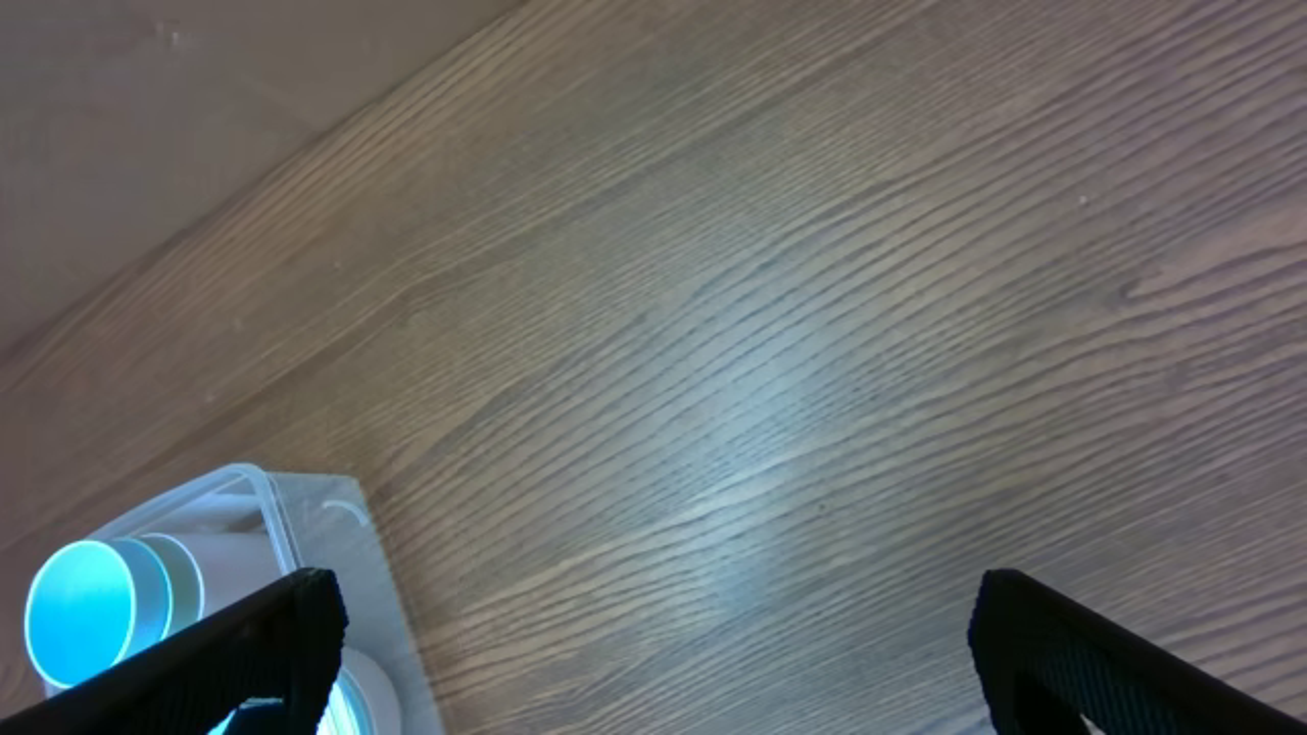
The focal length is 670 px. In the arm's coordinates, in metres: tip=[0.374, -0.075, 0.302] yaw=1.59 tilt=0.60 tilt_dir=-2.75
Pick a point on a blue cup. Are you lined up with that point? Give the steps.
Blue cup: pixel (97, 615)
Going straight down, the gripper lands at: (775, 485)
Gap right in the image ≈ -0.361 m
Gap up in the image ≈ -0.073 m
Image right, in the arm's axes = (cos(yaw), sin(yaw)) = (cos(1.59), sin(1.59)) = (-0.019, 1.000)
Image up, in the arm's axes = (-sin(yaw), cos(yaw)) = (-1.000, -0.019)
Move = gap right × image right + gap up × image up = -0.361 × (-0.019, 1.000) + (-0.073) × (-1.000, -0.019) = (0.080, -0.360) m
New position = tip + move = (0.374, -0.075) + (0.080, -0.360) = (0.454, -0.435) m
Distance to move = √(0.080² + (-0.360)²) = 0.369 m
Lined up (within 0.02 m)? 0.369 ≥ 0.02, so no
